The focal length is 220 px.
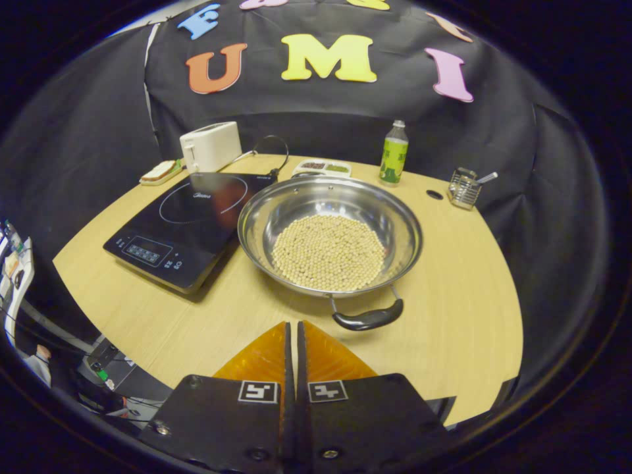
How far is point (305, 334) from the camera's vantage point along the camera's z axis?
0.122m

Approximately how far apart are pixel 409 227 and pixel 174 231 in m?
0.381

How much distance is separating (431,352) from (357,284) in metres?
0.153

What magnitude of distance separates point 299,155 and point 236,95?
415 millimetres

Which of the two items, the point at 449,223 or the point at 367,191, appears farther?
the point at 449,223

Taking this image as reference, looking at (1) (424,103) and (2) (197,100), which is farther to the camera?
(2) (197,100)

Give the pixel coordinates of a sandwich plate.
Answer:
(160, 171)

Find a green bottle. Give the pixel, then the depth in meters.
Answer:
(394,153), 0.491 meters

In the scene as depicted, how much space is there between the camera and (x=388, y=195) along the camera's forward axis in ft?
1.185

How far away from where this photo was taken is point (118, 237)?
266mm

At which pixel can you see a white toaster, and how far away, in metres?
(210, 145), 0.530 metres

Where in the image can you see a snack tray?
(322, 168)

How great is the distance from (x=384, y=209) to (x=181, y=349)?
40.0 cm

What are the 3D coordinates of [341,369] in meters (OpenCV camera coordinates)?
(0.015, 0.074, 0.085)

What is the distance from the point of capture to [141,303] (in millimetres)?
227

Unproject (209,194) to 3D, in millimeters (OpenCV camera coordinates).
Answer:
(-221, -104, 397)

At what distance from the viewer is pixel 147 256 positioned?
24.3 centimetres

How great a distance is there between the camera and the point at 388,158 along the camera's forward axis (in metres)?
0.512

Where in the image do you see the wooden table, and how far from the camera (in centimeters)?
(460, 316), 24.5 centimeters

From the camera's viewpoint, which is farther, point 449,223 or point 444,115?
point 444,115

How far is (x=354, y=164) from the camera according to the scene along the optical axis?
0.690 metres

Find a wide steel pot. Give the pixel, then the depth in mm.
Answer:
(328, 234), 358 mm

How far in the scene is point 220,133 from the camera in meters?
0.558
